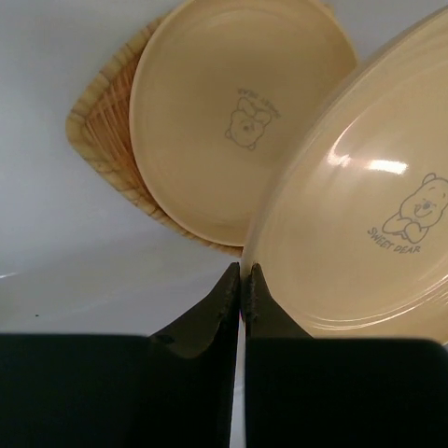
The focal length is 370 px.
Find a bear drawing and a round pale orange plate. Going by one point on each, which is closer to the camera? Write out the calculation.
Bear drawing: pixel (422, 209), depth ≈ 17.9 cm
Round pale orange plate: pixel (235, 75), depth ≈ 27.3 cm
Comparison: 17.9 < 27.3
Closer: bear drawing
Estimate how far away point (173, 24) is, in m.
0.229
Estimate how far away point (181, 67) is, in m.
0.247
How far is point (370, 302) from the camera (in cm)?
20.7
